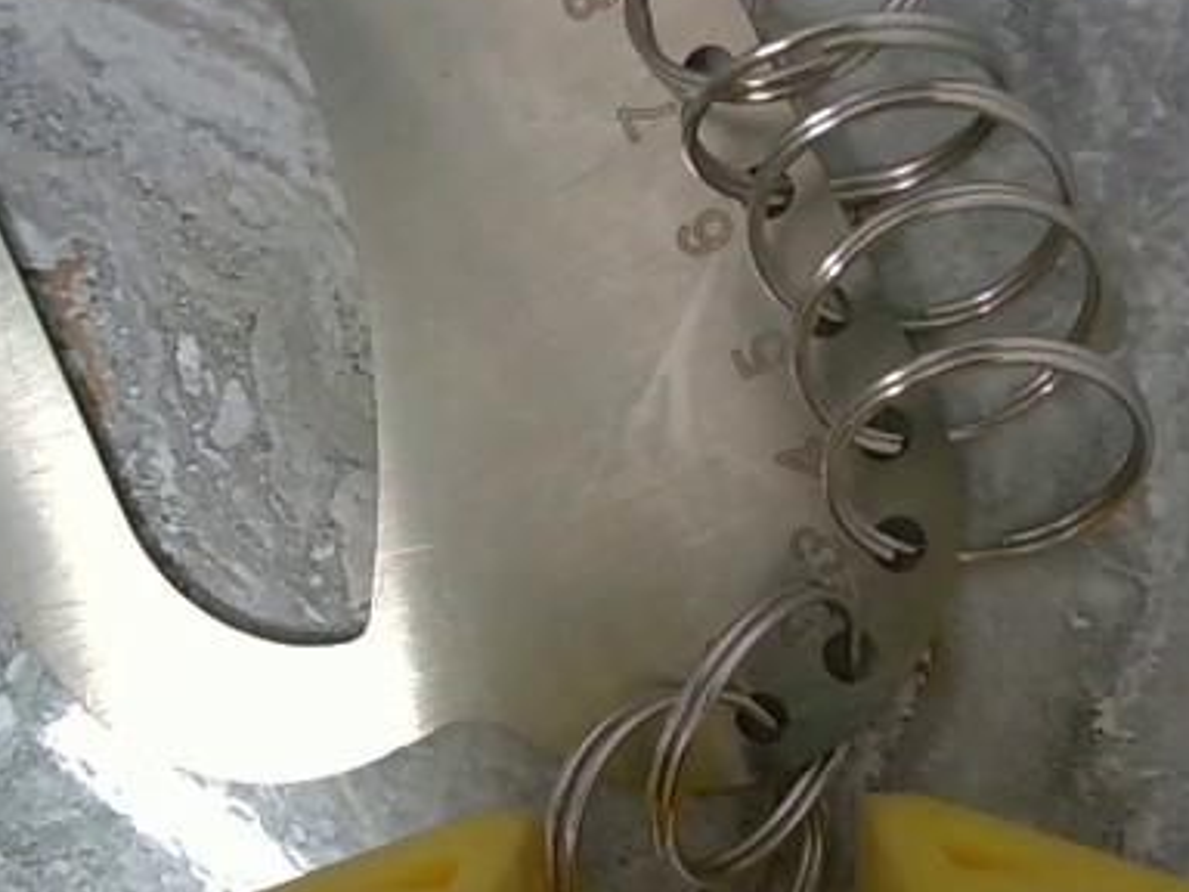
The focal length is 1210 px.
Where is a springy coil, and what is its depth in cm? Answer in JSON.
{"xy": [890, 199], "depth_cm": 9.3}
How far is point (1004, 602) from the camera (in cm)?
9.4
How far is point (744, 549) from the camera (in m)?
0.096
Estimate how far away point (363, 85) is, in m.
0.099
